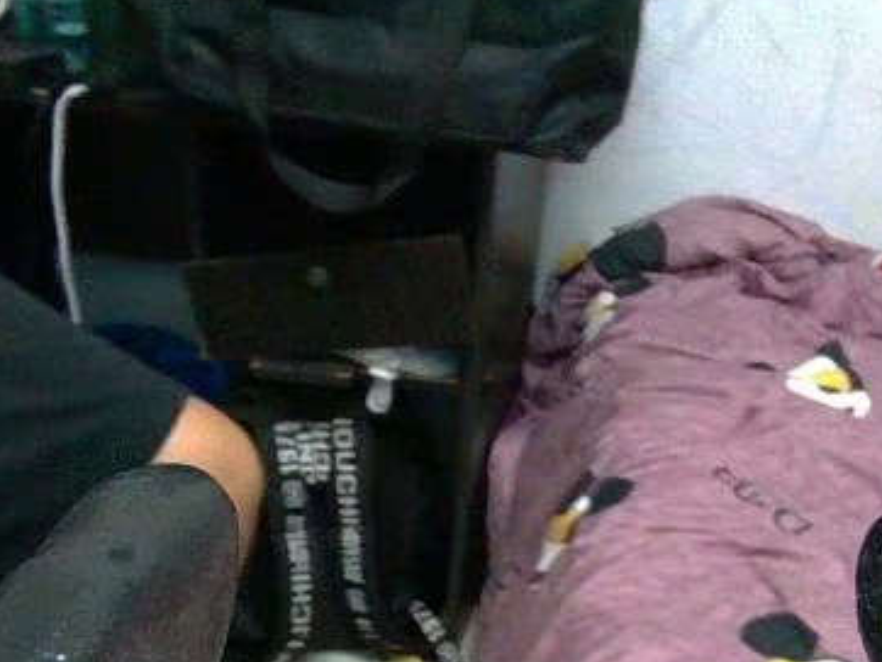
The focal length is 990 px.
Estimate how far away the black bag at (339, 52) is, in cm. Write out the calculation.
Physical size: about 43.9 cm
Opposite edges: (125, 52), (634, 52)
Apparent size = 634 - 125 = 509 px
Distance = focal length * physical size / apparent size = 990 * 43.9 / 509 = 85.4 cm
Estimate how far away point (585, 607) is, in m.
0.69
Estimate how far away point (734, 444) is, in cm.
86.2
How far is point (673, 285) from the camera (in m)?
1.12
